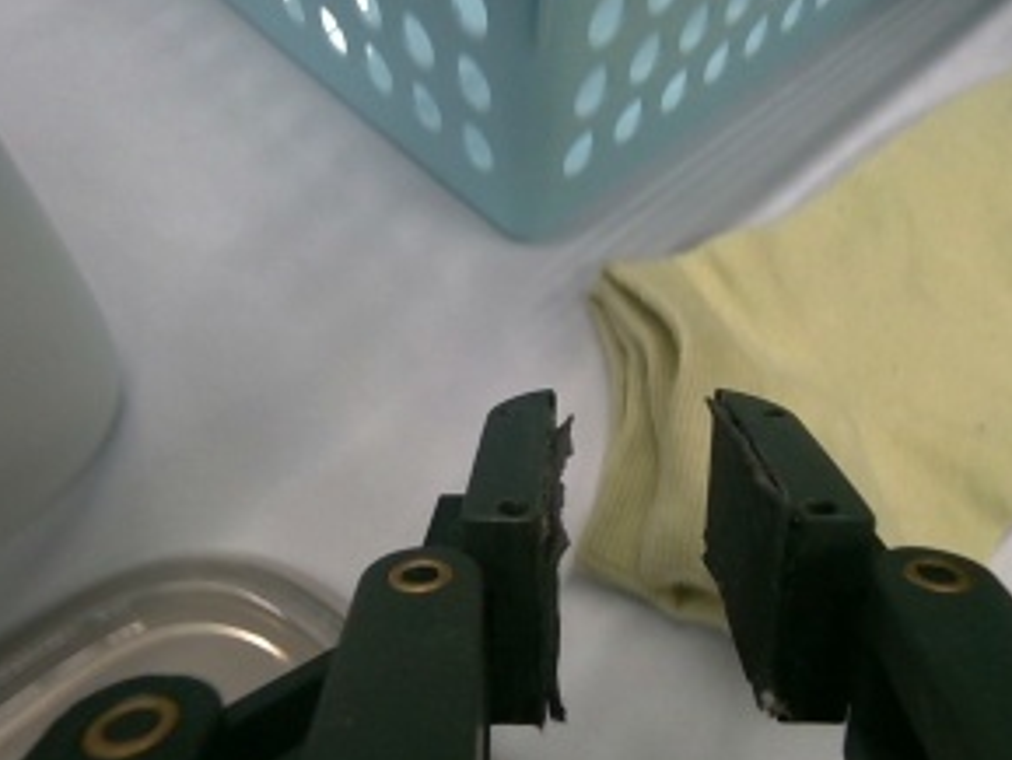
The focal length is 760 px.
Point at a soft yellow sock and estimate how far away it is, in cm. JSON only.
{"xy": [961, 306], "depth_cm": 16.8}
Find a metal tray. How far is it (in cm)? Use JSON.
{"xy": [225, 621], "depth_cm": 12.2}
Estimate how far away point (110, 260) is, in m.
0.157
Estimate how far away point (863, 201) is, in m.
0.179
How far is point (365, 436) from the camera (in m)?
0.144
